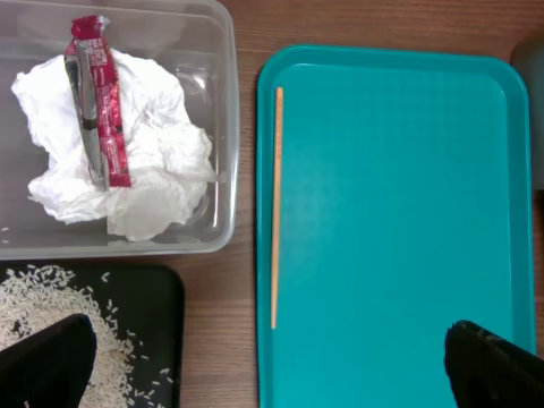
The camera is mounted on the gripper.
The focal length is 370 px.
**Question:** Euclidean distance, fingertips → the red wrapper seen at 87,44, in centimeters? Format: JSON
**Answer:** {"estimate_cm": 24.4}

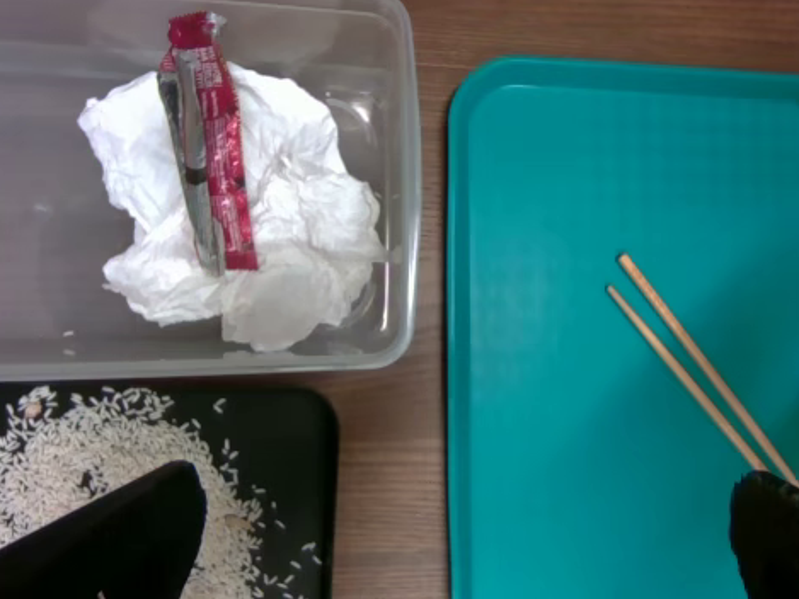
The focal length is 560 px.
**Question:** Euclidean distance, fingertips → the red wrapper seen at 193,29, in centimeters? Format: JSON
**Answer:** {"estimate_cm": 25.4}

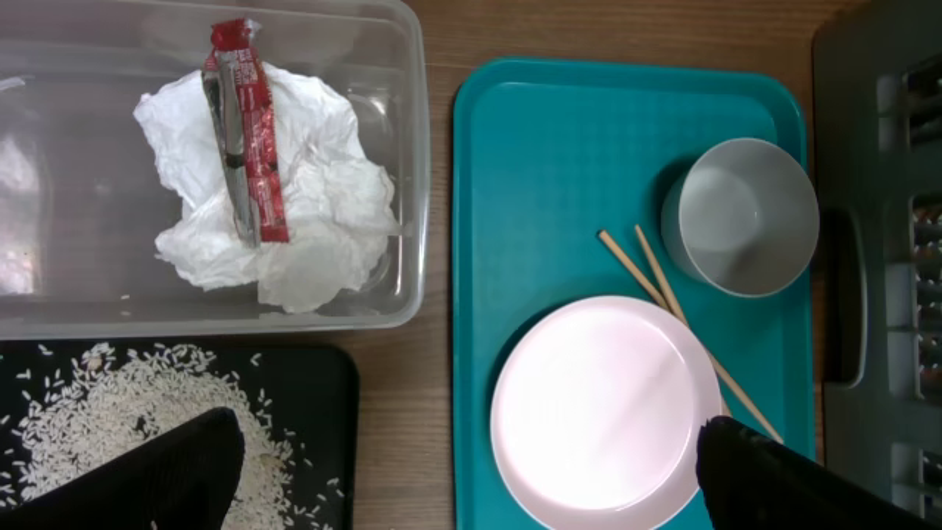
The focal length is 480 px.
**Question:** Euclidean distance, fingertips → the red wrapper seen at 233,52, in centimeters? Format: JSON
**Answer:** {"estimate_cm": 24.6}

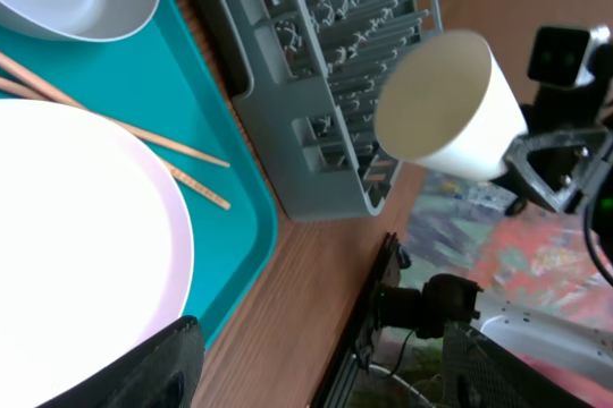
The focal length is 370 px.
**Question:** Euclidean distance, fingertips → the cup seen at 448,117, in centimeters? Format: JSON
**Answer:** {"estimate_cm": 15.3}

